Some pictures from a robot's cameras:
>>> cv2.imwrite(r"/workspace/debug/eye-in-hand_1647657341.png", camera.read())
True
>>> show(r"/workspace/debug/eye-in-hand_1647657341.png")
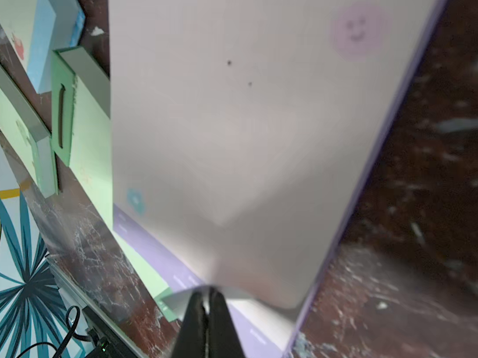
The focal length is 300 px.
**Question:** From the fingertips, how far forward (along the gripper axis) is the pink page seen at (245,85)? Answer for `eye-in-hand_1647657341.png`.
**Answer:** Around 0.010 m.

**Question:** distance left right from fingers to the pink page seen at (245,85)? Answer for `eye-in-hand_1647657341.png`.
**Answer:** Right by 0.010 m.

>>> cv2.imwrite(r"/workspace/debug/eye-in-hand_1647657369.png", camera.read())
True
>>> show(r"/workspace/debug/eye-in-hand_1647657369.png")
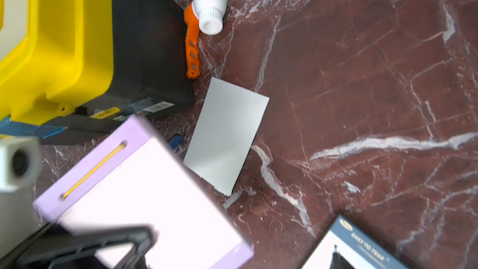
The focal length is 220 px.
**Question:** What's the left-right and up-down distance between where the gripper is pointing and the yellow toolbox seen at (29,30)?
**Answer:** Left by 0.158 m, up by 0.081 m.

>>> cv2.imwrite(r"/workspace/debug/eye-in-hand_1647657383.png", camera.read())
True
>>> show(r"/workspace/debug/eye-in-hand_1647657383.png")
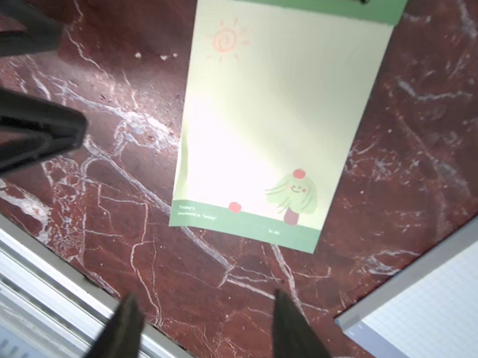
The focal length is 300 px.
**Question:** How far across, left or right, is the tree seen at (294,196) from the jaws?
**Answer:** Right by 0.051 m.

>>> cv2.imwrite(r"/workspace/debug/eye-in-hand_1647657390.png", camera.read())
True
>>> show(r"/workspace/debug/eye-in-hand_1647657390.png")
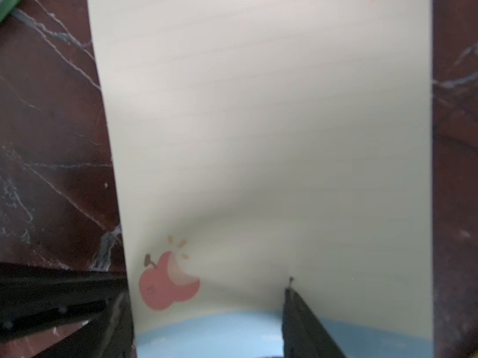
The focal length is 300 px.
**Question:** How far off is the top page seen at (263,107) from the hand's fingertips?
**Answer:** Around 0.062 m.

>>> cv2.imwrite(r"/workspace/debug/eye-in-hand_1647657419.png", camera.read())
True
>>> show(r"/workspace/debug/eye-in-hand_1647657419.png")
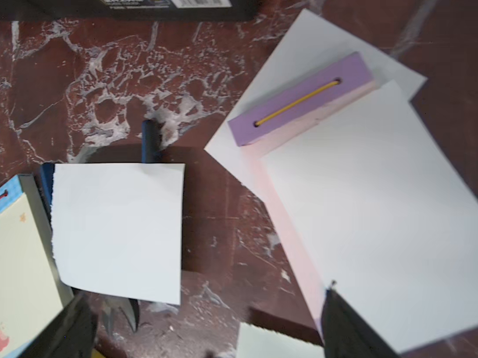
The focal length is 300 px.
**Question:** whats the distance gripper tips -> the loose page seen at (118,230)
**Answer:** Around 0.150 m.

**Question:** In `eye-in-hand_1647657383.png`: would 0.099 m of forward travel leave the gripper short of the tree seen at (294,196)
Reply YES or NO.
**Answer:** NO.

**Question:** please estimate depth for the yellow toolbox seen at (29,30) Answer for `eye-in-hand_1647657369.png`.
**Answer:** Around 0.167 m.

